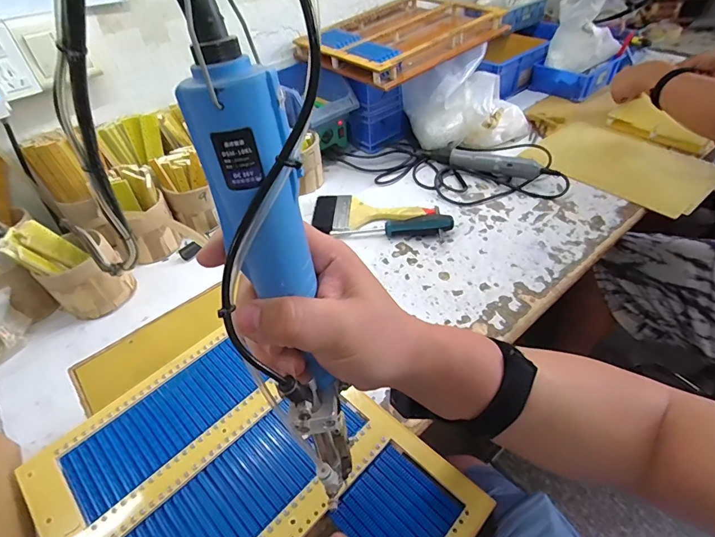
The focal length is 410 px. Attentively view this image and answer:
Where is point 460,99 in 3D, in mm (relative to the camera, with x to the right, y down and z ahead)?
(205, -335, 822)

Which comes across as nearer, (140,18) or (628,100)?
(140,18)

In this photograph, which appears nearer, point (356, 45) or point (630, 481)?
point (630, 481)

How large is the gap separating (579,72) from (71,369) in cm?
134.6

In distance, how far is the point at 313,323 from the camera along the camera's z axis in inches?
8.30

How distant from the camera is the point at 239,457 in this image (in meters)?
0.41

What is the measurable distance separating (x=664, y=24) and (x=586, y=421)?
83.37 inches

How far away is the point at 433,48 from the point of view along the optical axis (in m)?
0.79

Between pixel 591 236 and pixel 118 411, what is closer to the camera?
pixel 118 411

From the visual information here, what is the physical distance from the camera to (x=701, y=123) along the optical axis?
0.78 metres

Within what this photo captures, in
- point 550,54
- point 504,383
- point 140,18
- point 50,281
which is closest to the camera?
point 504,383

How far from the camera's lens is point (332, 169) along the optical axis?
87.2 cm

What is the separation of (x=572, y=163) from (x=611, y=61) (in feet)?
1.28

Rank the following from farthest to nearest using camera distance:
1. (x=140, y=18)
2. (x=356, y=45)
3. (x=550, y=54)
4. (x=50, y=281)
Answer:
(x=550, y=54), (x=356, y=45), (x=140, y=18), (x=50, y=281)

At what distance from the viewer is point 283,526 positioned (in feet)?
1.20

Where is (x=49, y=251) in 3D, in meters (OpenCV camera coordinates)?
(-0.418, -0.024, 0.560)

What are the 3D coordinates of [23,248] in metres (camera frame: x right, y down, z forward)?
(-0.427, -0.026, 0.527)

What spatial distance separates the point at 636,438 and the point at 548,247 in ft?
1.37

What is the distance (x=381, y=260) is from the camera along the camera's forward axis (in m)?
0.66

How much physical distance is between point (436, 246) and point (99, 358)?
0.52m

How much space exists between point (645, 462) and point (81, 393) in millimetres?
593

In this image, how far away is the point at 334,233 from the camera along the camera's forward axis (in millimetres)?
703

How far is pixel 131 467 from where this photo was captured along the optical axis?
417 mm
